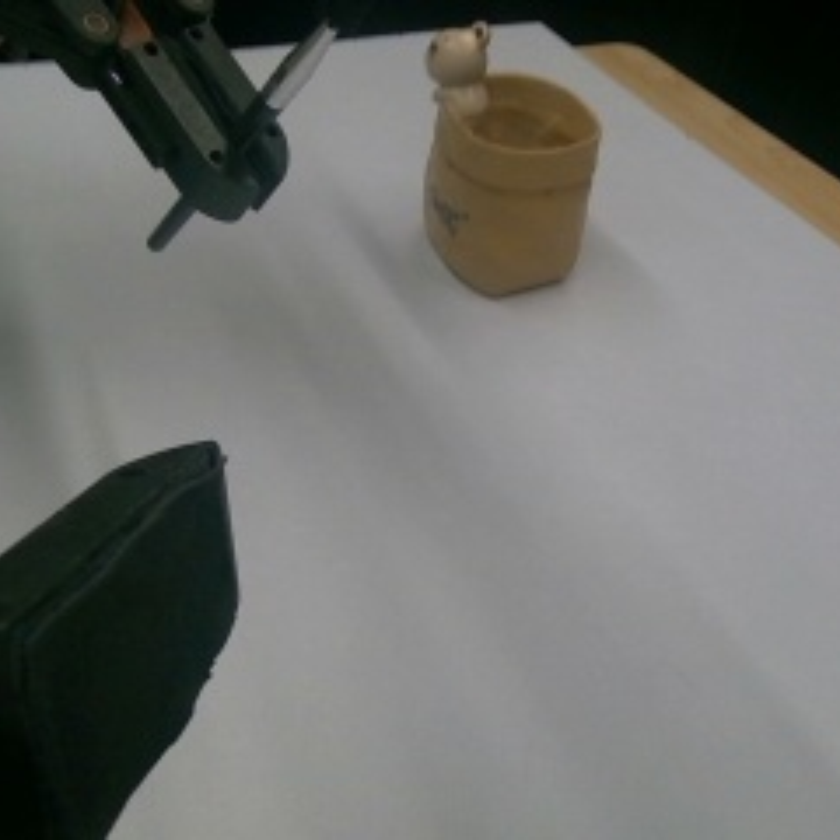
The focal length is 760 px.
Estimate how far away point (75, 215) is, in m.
0.370
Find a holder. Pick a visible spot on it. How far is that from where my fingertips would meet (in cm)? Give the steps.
Where the fingertips would meet: pixel (573, 464), depth ≈ 11.2 cm
Holder: pixel (512, 187), depth ≈ 32.4 cm
Forward = object depth - fingertip depth = 32.4 - 11.2 = 21.2 cm
Right of the fingertips ≈ -0.9 cm
Down from the fingertips ≈ -10.6 cm
Straight-line distance = √(forward² + right² + down²) = √(21.2² + (-0.9)² + (-10.6)²) = 23.7 cm
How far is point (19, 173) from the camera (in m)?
0.388
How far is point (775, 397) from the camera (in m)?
0.343
